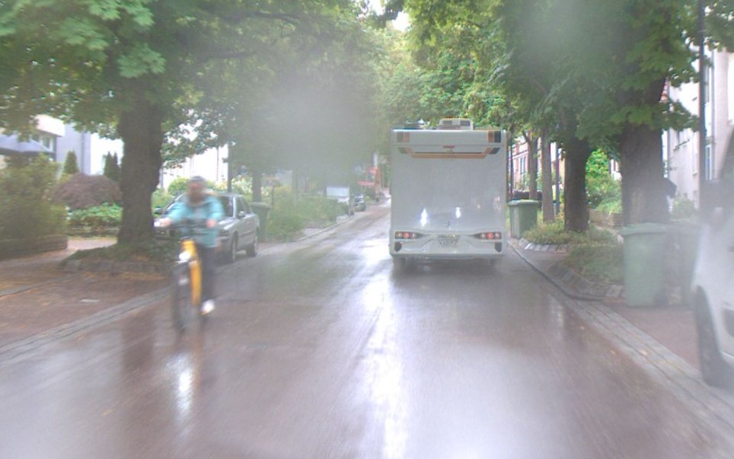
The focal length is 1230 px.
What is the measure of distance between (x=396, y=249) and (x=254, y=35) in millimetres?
8232

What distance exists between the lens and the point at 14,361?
38.6 feet

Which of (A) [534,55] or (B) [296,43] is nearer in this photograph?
(B) [296,43]

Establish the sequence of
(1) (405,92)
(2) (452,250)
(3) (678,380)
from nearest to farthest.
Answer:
(3) (678,380) → (2) (452,250) → (1) (405,92)

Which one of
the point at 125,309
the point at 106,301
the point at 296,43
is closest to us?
the point at 125,309

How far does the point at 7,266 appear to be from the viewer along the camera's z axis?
23322 millimetres

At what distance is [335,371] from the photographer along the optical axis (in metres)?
10.6

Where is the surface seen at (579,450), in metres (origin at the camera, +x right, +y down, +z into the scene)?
(1.25, 1.24, 7.20)

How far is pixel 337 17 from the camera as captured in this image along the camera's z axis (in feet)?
85.6

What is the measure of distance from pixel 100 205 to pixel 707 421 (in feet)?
95.7

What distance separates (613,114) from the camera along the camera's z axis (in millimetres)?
19860

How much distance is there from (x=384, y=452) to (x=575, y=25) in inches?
568

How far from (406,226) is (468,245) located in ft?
3.99

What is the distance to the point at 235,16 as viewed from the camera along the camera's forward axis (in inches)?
1016

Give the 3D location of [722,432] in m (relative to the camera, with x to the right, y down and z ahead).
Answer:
(2.30, 1.26, 7.87)

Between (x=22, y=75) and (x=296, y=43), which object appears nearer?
(x=22, y=75)

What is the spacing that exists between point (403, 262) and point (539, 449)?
614 inches

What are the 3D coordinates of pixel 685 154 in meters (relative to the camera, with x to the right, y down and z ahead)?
(12.54, -2.82, 47.56)

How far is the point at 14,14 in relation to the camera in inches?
688

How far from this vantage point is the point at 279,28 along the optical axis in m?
29.0

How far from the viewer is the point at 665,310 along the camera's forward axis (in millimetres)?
15567

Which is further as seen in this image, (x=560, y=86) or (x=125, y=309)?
(x=560, y=86)

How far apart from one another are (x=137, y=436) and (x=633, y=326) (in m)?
7.55
